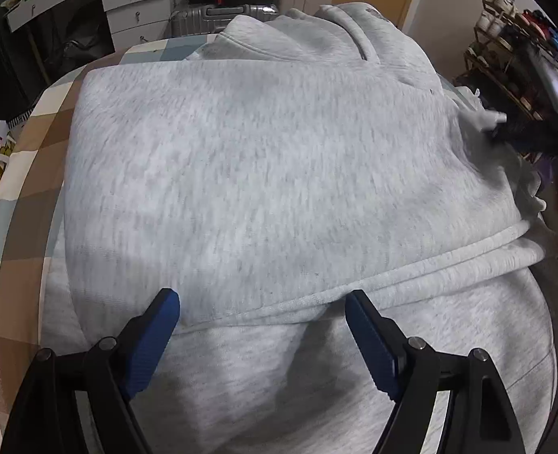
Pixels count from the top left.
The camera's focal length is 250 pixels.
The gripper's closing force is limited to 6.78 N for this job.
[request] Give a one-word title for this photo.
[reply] Folding
[request] point 149,48 or point 202,94 nearer to camera
[reply] Point 202,94.
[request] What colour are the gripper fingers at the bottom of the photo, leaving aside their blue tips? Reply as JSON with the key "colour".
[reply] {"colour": "black"}
[request] Can you tell how far the hem at 403,275 is from the camera?
[reply] 11.3 centimeters.
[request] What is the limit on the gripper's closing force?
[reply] The closing force is limited to 6.78 N.
[request] Distance between the hem at 403,275 and the light grey hoodie at 262,162 please
[reply] 9.3 centimeters.
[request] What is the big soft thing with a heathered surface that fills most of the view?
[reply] It is a piece of clothing, partly folded over on itself.
